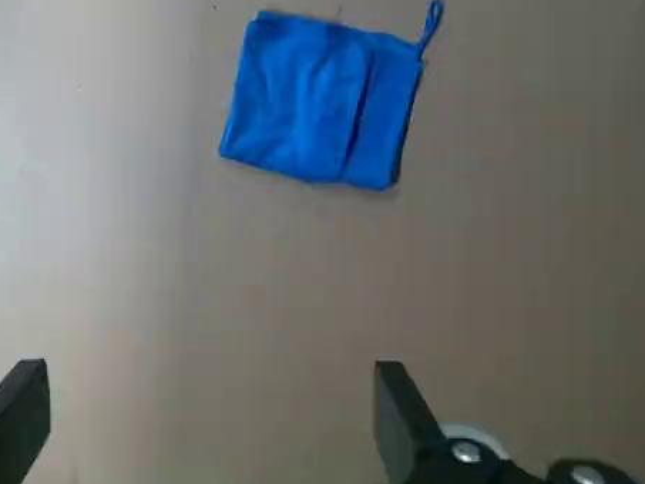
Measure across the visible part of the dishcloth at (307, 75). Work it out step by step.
Actual size: about 17.2 cm
Endpoints: (239, 61), (414, 99)
Size in pixels = sqrt((414 - 239)^2 + (99 - 61)^2) = 179 px
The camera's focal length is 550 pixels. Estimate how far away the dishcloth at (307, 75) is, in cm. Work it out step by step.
Distance = focal length * actual size / size in pixels = 550 * 17.2 / 179 = 52.8 cm
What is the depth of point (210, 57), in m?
0.537
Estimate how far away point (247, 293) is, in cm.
58.2
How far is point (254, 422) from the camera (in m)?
0.610
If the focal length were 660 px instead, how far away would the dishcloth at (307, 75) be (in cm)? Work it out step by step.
Distance = focal length * actual size / size in pixels = 660 * 17.2 / 179 = 63.4 cm
